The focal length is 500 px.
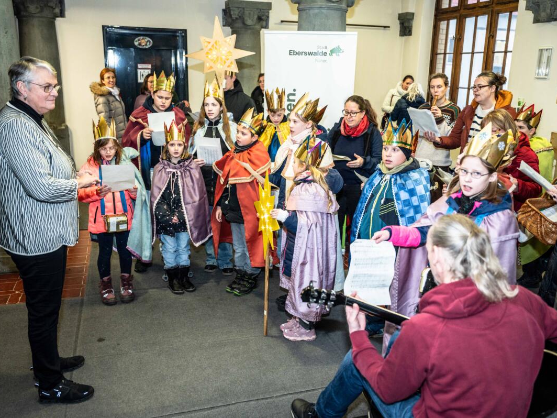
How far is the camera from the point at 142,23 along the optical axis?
27.9 ft

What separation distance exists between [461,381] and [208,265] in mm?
3468

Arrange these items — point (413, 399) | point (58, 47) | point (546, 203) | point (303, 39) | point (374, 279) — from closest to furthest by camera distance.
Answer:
point (413, 399)
point (374, 279)
point (546, 203)
point (303, 39)
point (58, 47)

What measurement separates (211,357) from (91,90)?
5012 millimetres

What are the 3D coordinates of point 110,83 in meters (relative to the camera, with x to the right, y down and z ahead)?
(-2.40, -1.79, 7.16)

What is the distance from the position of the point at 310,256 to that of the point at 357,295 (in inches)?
40.1

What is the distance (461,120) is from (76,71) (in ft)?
21.1

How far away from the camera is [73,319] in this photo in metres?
3.81

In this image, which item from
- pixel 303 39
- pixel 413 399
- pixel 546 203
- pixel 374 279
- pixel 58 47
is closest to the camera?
pixel 413 399

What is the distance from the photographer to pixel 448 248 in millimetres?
1666

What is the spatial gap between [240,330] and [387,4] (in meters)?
7.99

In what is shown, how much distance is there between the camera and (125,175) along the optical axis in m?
3.49

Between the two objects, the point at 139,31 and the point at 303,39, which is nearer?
the point at 303,39

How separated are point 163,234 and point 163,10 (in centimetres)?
574

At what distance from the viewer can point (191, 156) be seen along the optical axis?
165 inches

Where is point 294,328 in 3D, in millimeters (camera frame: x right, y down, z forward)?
(120, 870, 3617)

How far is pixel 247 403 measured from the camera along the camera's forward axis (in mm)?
2871

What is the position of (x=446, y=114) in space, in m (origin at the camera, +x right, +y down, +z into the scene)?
(1.78, -1.00, 5.24)

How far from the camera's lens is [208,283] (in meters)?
4.50

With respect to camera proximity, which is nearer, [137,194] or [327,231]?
[327,231]

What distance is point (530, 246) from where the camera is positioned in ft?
13.8

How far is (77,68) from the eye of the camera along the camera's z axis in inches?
329

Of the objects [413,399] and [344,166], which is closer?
[413,399]
